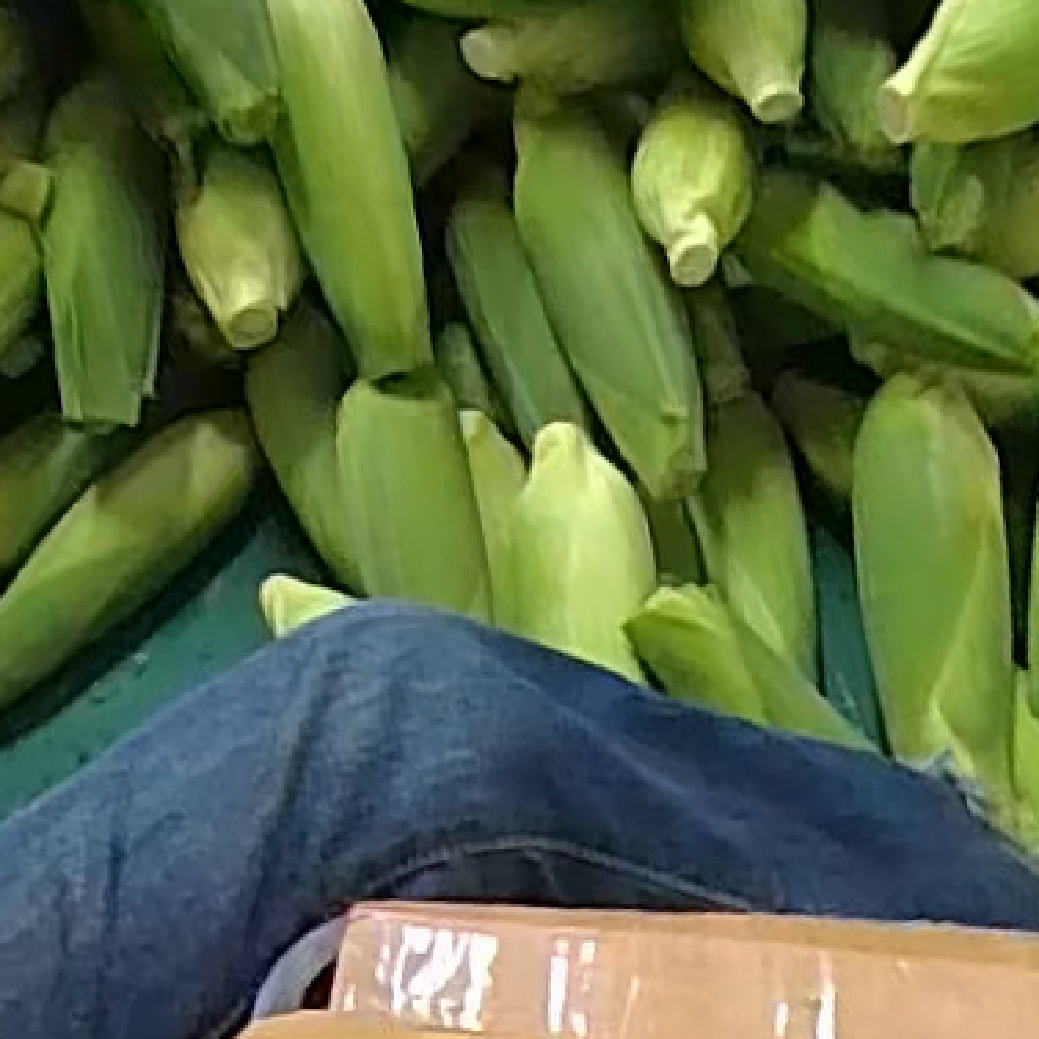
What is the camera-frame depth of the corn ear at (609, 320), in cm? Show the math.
Opposite edges: (523, 92), (685, 498)
Physical span across the view ~ 21.4 cm
Span in pixels = sqrt((685 - 523)**2 + (498 - 92)**2) = 437 px
Focal length ~ 1650 px
Distance = focal length * physical span / span in pixels = 1650 * 21.4 / 437 = 80.8 cm
